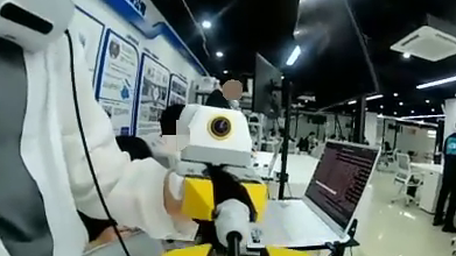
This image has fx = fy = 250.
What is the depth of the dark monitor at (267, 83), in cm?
162.3
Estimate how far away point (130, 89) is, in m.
2.290
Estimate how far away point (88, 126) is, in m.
0.318
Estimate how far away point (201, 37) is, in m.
4.160
